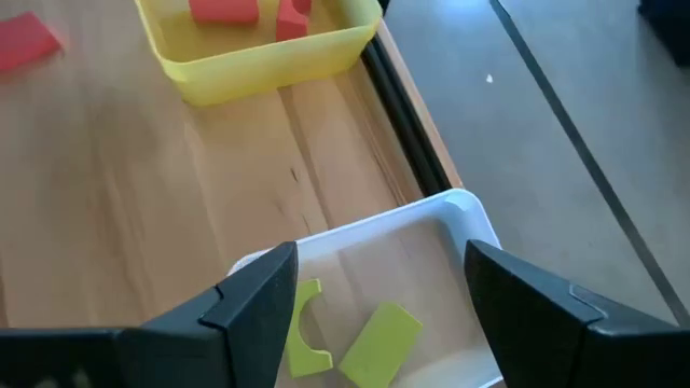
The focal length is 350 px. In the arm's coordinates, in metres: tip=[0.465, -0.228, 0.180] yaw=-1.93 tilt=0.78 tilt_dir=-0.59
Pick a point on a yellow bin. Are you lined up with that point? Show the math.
Yellow bin: at (226, 63)
Where the gripper would land if lowered straight down: (313, 306)
Offset right in the picture ≈ -0.082 m
Offset up in the picture ≈ 0.172 m
Picture right, in the arm's axes = (cos(yaw), sin(yaw)) = (cos(-1.93), sin(-1.93)) = (-0.352, -0.936)
Picture up, in the arm's axes = (-sin(yaw), cos(yaw)) = (0.936, -0.352)
Move = offset right × picture right + offset up × picture up = -0.082 × (-0.352, -0.936) + 0.172 × (0.936, -0.352) = (0.190, 0.016) m
New position = tip + move = (0.465, -0.228) + (0.190, 0.016) = (0.655, -0.212) m
Length of the move = √(0.190² + 0.016²) = 0.191 m
Lined up (within 0.02 m)? 0.191 ≥ 0.02, so no
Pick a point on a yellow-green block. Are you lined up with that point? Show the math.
Yellow-green block: at (380, 350)
Where the gripper would land if lowered straight down: (313, 306)
Offset right in the picture ≈ 0.047 m
Offset up in the picture ≈ -0.032 m
Picture right, in the arm's axes = (cos(yaw), sin(yaw)) = (cos(-1.93), sin(-1.93)) = (-0.352, -0.936)
Picture up, in the arm's axes = (-sin(yaw), cos(yaw)) = (0.936, -0.352)
Move = offset right × picture right + offset up × picture up = 0.047 × (-0.352, -0.936) + (-0.032) × (0.936, -0.352) = (-0.046, -0.033) m
New position = tip + move = (0.465, -0.228) + (-0.046, -0.033) = (0.419, -0.261) m
Length of the move = √((-0.046)² + (-0.033)²) = 0.057 m
Lined up (within 0.02 m)? 0.057 ≥ 0.02, so no
